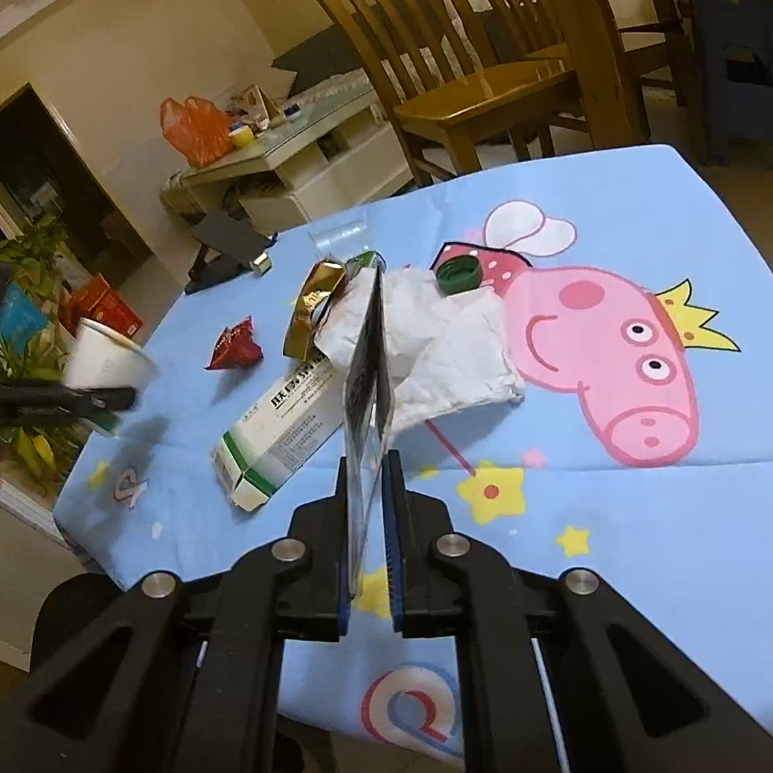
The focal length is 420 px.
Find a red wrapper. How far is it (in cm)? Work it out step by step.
Location: (235, 346)
Edges: (224, 329), (237, 369)
Apparent span = sqrt((237 - 224)**2 + (369 - 329)**2) = 42 px
Real span ~ 3.4 cm
Distance = focal length * real span / apparent span = 420 * 3.4 / 42 = 34.0 cm
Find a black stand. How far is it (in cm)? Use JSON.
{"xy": [223, 254], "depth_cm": 48.3}
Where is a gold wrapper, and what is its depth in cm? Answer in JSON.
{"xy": [312, 309], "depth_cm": 24.4}
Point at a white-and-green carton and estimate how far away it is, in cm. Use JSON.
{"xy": [285, 425], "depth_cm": 23.3}
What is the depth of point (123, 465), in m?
0.335
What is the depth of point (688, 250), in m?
0.208
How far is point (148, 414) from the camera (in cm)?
37.1
